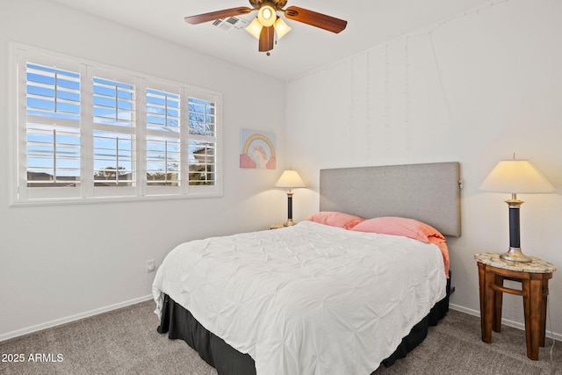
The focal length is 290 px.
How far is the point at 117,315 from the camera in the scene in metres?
2.65

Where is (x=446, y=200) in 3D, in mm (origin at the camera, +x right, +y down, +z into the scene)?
(1557, 124, 2717)

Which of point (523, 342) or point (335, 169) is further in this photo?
point (335, 169)

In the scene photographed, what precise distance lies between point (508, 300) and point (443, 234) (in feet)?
2.37

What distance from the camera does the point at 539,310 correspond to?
195 cm

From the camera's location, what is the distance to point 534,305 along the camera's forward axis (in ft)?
6.39

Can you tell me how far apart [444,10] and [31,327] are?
4.47 meters

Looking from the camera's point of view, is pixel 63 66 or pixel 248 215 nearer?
pixel 63 66

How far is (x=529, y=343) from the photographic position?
6.43 feet

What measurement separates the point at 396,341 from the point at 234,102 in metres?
3.15

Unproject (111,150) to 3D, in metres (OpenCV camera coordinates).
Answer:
(-1.61, -0.35, 2.75)

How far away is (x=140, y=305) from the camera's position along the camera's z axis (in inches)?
114

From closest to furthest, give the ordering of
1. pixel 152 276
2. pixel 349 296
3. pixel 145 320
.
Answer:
pixel 349 296
pixel 145 320
pixel 152 276

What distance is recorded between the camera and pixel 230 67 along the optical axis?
3691 millimetres

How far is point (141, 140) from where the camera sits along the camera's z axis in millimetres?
2939

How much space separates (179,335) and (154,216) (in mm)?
1324

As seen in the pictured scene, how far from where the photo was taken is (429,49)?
2883 mm

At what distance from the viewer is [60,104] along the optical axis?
2479mm

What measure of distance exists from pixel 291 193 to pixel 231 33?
6.82ft

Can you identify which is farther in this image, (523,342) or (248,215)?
(248,215)

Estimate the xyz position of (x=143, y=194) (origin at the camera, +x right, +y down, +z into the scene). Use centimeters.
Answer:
(-141, 7, 297)

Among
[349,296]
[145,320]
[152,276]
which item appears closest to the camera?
[349,296]

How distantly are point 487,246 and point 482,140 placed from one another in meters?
0.94
